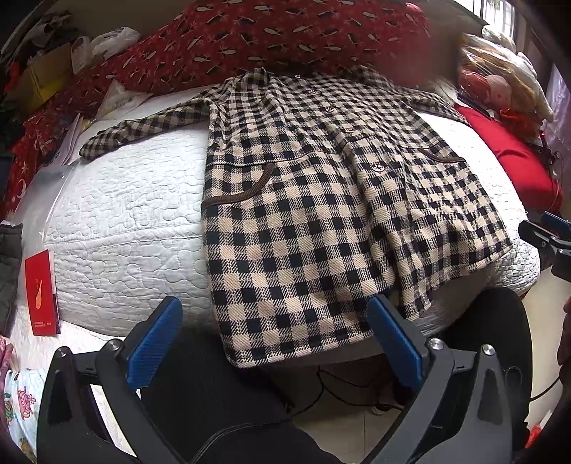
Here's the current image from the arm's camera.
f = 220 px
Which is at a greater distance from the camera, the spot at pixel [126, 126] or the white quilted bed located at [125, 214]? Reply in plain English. The spot at pixel [126, 126], I'd say.
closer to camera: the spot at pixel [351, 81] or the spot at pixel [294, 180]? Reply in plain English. Looks like the spot at pixel [294, 180].
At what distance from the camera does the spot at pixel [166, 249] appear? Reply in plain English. I'd say 236 mm.
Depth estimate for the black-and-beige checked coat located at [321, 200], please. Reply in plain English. Maybe 225 mm.
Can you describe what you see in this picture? A checked, long-sleeved garment is laid out on a white quilted bed, with a red patterned fabric behind it, bags and other items around the sides, and black and blue gripper parts in the foreground.
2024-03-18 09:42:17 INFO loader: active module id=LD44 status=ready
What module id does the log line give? The module id in the log line is LD44.
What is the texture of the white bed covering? Quilted
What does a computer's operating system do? It manages the computer's hardware and lets other programs run on it.
